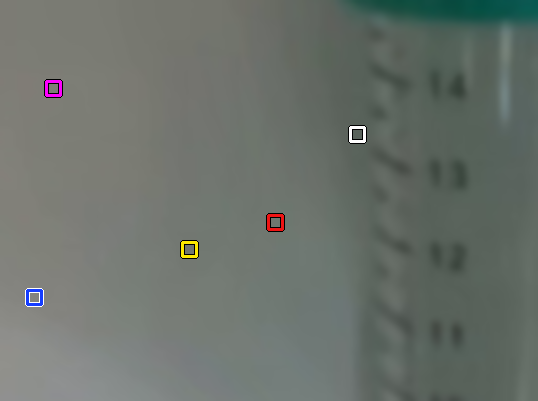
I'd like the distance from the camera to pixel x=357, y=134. roughly 5 inches
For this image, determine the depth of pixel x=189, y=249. roughly 5 inches
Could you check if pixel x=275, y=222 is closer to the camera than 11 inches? yes
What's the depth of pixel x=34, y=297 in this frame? roughly 6 inches
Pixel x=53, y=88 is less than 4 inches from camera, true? no
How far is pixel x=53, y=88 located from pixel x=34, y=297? roughly 1 inch
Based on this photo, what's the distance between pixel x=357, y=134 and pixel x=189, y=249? roughly 1 inch
